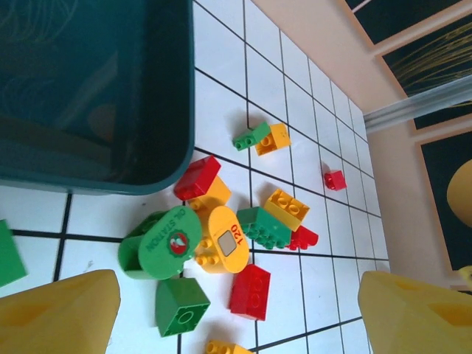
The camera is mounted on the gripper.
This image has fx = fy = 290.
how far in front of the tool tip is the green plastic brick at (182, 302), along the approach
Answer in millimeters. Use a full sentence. Projected onto the approach axis, the distance from the fingertips to the green plastic brick at (182, 302) comes to 84 mm.
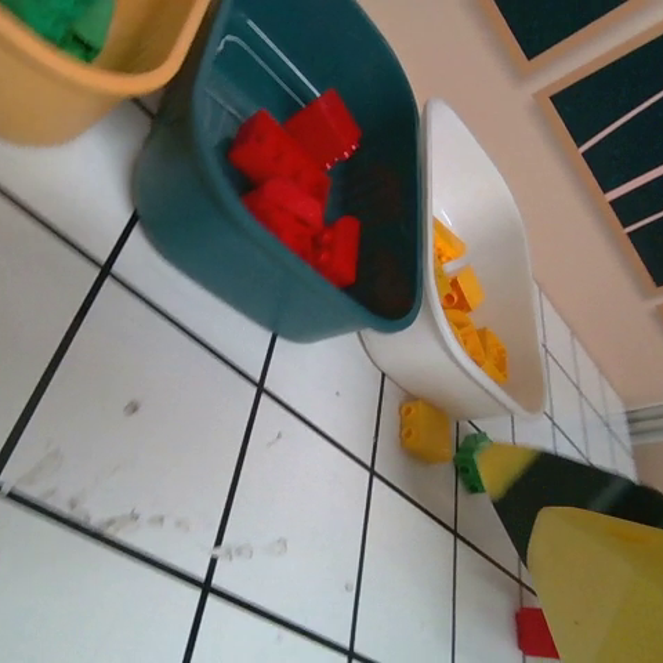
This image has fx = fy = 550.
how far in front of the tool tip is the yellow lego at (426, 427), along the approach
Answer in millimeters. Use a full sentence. Projected onto the approach axis, the distance from the fingertips to the yellow lego at (426, 427) comes to 231 mm.
